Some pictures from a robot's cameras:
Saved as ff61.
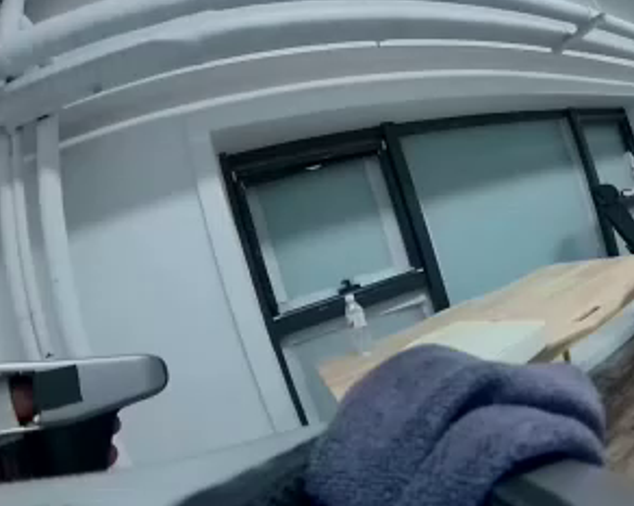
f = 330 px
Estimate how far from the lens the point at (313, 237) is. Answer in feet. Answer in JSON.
{"estimate_ft": 6}

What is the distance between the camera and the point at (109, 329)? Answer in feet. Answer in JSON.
{"estimate_ft": 4}

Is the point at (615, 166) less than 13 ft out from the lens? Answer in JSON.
{"estimate": true}

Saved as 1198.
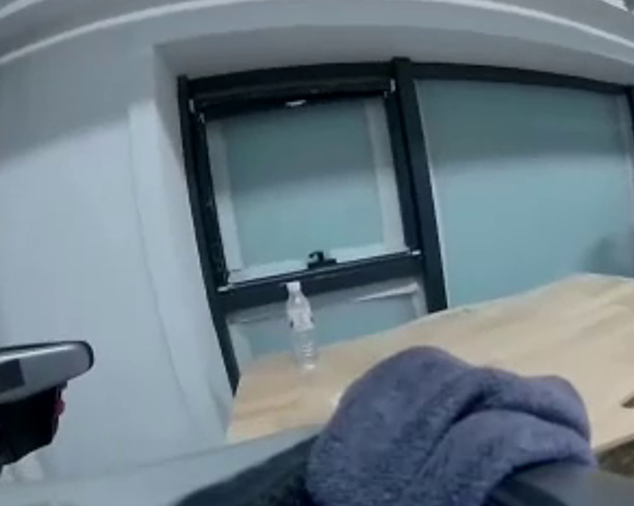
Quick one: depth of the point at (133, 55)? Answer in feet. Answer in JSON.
{"estimate_ft": 3}

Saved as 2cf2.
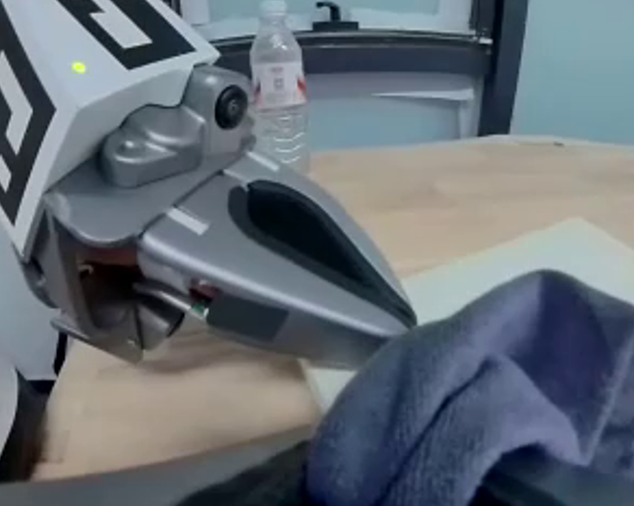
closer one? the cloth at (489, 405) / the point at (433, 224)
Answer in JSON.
{"estimate": "cloth at (489, 405)"}

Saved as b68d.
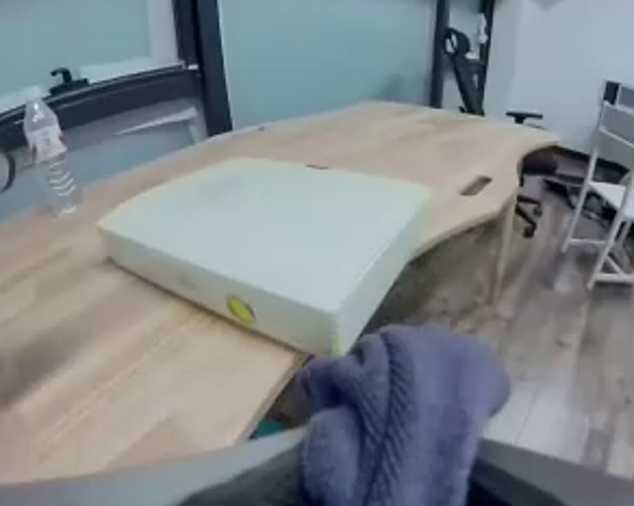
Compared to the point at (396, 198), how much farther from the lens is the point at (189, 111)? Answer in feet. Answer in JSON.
{"estimate_ft": 3}

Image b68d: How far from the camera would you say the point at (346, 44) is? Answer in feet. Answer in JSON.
{"estimate_ft": 5}

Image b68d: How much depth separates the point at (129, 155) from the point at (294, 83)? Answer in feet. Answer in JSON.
{"estimate_ft": 1}

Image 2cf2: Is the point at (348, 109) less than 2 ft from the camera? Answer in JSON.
{"estimate": false}

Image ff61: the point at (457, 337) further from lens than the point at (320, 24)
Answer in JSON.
{"estimate": false}

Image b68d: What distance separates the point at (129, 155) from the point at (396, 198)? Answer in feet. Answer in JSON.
{"estimate_ft": 4}

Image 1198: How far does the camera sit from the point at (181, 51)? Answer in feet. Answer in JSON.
{"estimate_ft": 3}

